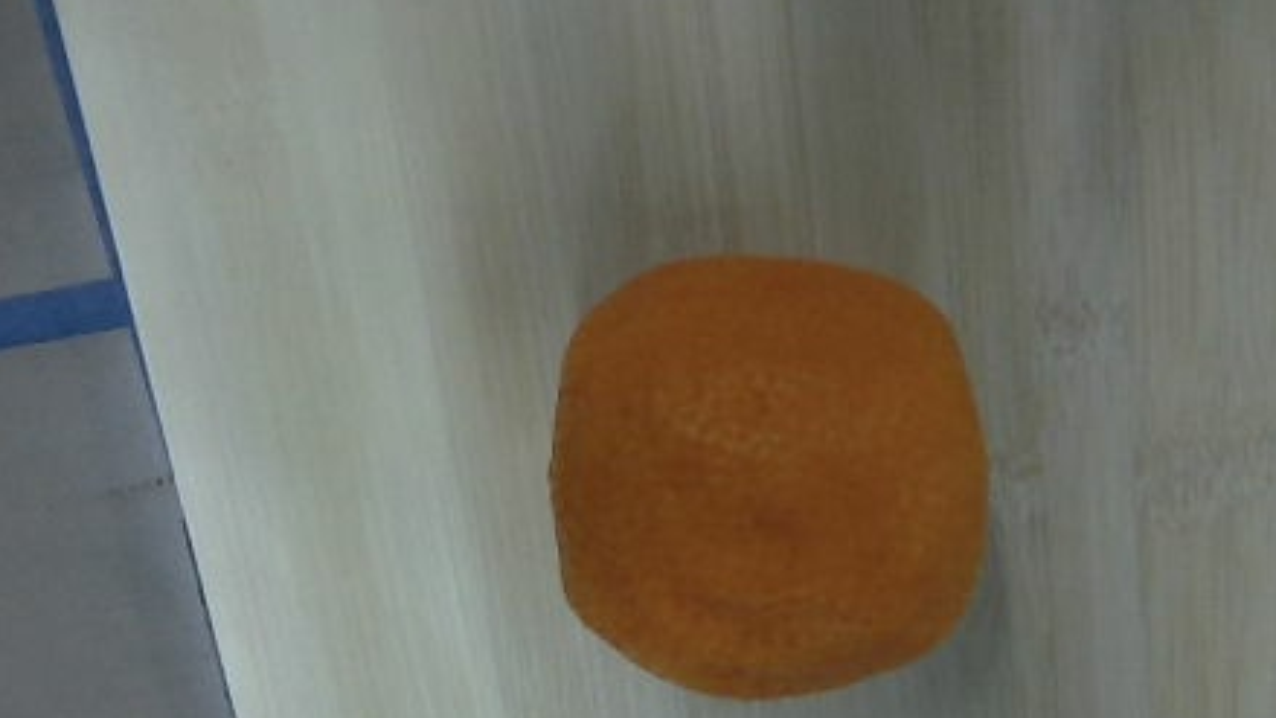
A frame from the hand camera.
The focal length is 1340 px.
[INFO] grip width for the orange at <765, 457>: 0.066 meters
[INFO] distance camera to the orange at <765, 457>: 0.192 meters
